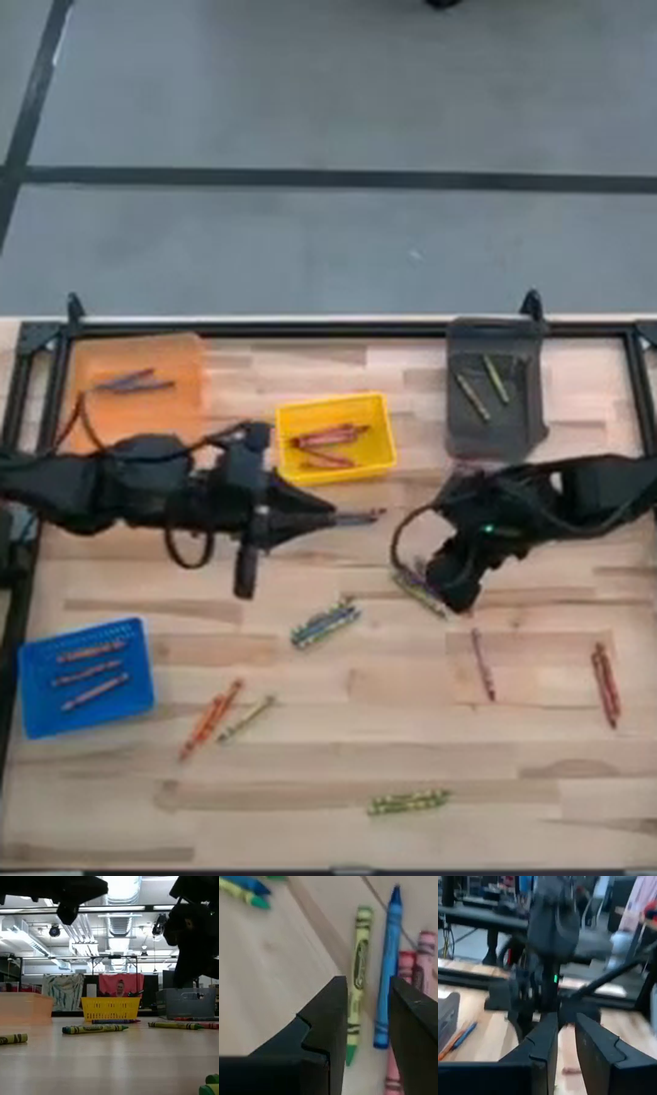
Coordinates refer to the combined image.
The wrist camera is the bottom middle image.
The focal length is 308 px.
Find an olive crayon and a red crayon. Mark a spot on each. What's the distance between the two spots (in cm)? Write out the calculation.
Olive crayon: pixel (357, 978), depth ≈ 17.7 cm
Red crayon: pixel (407, 966), depth ≈ 16.6 cm
Gap in the image plane ≈ 2.7 cm
Depth gap = 17.7 - 16.6 = 1.1 cm
Total distance = √(gap in the image plane² + depth gap²) = √(2.7² + 1.1²) = 2.9 cm
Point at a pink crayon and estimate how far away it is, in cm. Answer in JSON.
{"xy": [425, 951], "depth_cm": 16.3}
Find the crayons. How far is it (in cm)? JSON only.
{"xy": [388, 966], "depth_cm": 17.0}
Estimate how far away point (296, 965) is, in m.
0.20
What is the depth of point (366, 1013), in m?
0.18
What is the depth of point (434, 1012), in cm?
7.7
